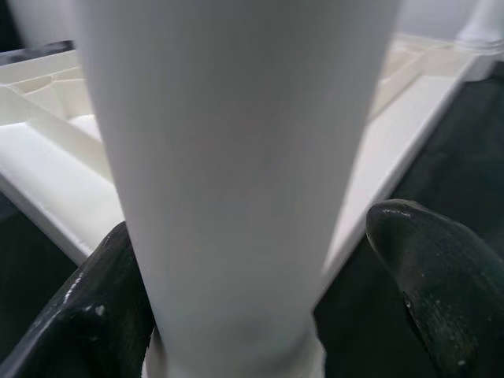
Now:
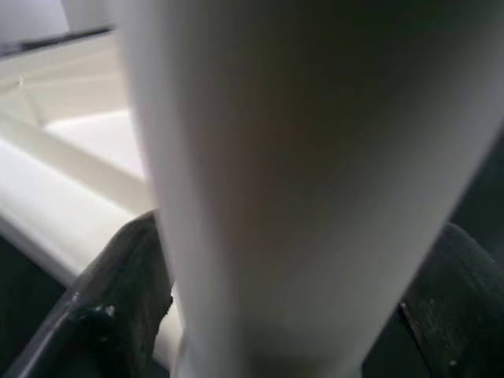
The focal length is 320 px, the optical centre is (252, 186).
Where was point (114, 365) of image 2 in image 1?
on the gripper
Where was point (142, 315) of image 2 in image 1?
on the gripper
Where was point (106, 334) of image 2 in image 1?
on the gripper
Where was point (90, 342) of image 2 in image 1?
on the gripper
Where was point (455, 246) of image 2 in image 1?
on the gripper
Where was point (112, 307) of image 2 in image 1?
on the gripper
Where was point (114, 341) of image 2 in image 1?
on the gripper
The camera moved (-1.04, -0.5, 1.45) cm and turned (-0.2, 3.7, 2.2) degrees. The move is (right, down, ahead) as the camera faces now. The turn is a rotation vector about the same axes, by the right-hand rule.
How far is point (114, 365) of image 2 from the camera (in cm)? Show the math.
In image 1: it moves with the camera, so can't triangulate
Depth ~ 6.0 cm
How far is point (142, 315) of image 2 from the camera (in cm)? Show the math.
In image 1: it moves with the camera, so can't triangulate
Depth ~ 6.4 cm
